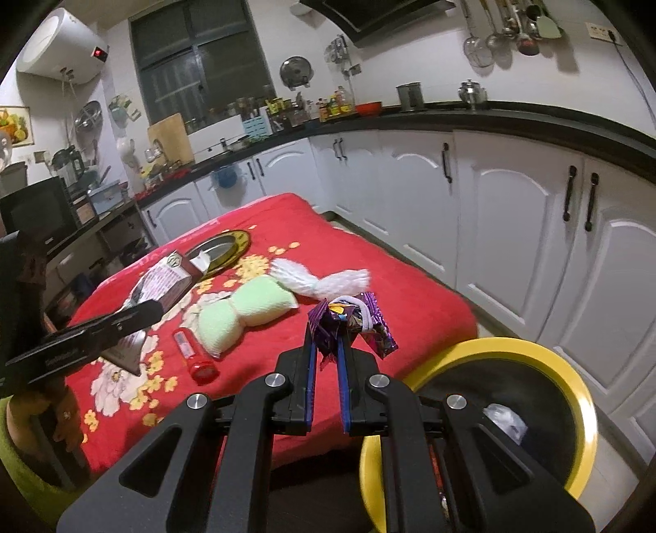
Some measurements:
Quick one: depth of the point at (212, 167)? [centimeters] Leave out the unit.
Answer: 142.1
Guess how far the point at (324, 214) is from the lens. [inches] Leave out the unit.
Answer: 73.3
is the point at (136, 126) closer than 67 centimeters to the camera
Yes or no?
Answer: no
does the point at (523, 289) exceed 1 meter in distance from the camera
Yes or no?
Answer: no
